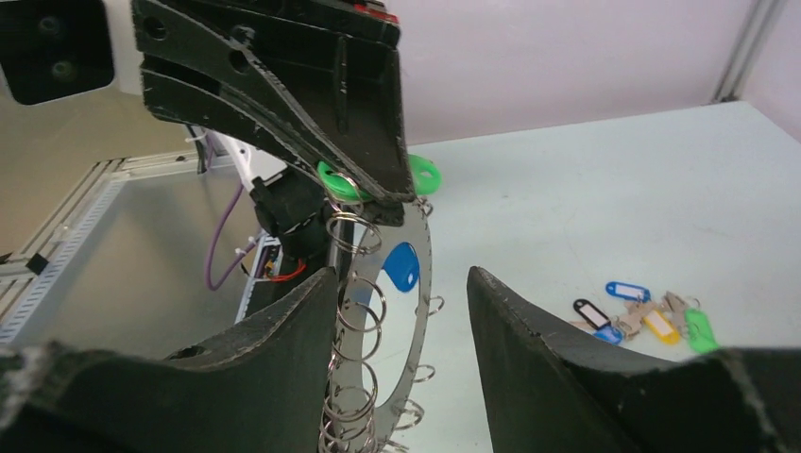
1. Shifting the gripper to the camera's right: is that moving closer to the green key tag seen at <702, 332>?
Yes
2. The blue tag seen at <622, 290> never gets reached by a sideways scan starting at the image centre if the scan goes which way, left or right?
Left
